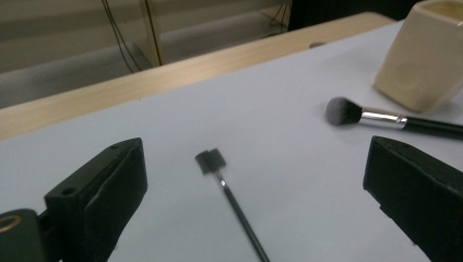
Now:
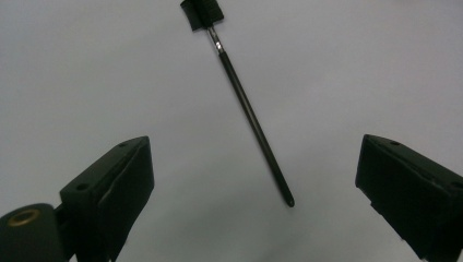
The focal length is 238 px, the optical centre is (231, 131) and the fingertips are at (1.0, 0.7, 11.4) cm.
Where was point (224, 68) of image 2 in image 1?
[227, 198]
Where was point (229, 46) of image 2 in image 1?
[231, 182]
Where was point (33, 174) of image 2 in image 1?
out of view
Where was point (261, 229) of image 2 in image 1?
out of view
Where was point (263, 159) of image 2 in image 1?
out of view
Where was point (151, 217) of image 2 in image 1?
out of view
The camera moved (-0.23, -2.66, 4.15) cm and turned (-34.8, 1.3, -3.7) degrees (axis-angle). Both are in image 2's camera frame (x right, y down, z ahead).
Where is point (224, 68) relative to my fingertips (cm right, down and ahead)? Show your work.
In image 1: (227, 198)
Lens distortion: small, but there's too little parallax to triangulate reliably
Depth ≈ 17.0 cm
Right of the camera = (x - centre x) · depth / focal length = (224 - 231) · 17.0 / 238 = -0.5 cm
Down from the camera = (y - centre y) · depth / focal length = (68 - 131) · 17.0 / 238 = -4.5 cm
Offset = (right, down, depth) - fingertips = (-0.5, -4.5, 17.0) - (1.0, 0.7, 11.4) = (-1.5, -5.2, 5.6) cm
Between the fingers? no
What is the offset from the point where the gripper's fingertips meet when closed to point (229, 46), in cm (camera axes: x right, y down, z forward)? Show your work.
In image 1: (231, 182)
Lens distortion: small, but there's too little parallax to triangulate reliably
Depth ≈ 17.3 cm
Right of the camera = (x - centre x) · depth / focal length = (229 - 231) · 17.3 / 238 = -0.1 cm
Down from the camera = (y - centre y) · depth / focal length = (46 - 131) · 17.3 / 238 = -6.2 cm
Offset = (right, down, depth) - fingertips = (-0.1, -6.2, 17.3) - (1.0, 0.7, 11.4) = (-1.1, -6.9, 5.9) cm
Between the fingers? no
